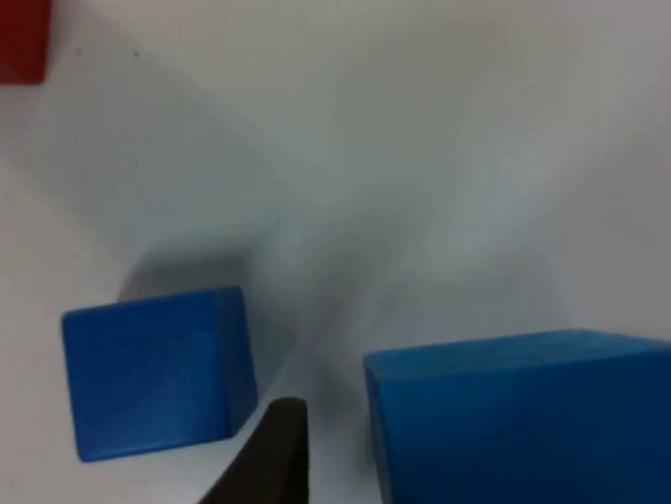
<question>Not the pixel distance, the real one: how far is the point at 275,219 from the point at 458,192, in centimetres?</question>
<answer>4.3 centimetres.</answer>
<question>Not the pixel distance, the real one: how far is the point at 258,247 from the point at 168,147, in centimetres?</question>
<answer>3.1 centimetres.</answer>
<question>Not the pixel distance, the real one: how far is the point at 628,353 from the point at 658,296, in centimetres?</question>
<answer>5.8 centimetres.</answer>
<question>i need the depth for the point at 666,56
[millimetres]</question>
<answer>153 millimetres.</answer>
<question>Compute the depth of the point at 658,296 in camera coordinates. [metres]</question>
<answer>0.149 metres.</answer>
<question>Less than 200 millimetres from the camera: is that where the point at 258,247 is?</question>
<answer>Yes.</answer>
